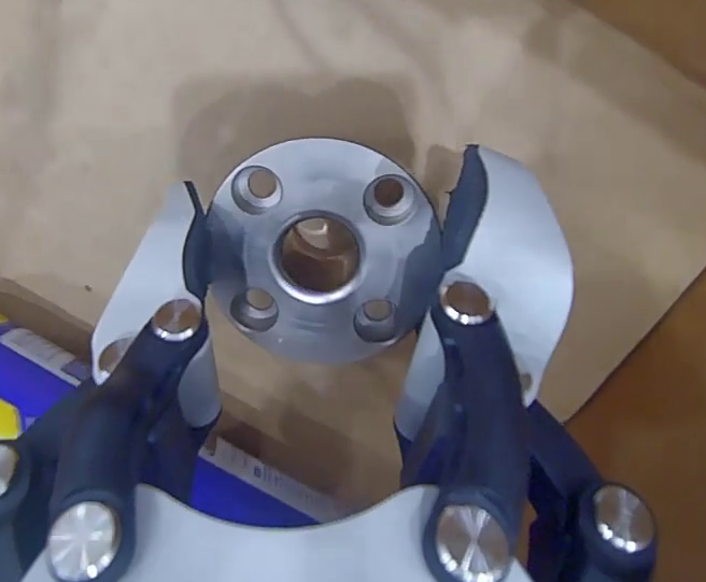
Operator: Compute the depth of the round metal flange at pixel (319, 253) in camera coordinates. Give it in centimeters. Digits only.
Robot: 11.9
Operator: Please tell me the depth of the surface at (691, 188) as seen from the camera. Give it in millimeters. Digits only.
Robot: 148
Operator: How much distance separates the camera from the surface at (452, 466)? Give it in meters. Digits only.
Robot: 0.075
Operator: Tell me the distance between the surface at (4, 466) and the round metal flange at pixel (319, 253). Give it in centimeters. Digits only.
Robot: 7.1
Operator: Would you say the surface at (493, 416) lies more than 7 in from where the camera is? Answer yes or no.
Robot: no
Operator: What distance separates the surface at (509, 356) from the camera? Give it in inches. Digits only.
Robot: 3.4
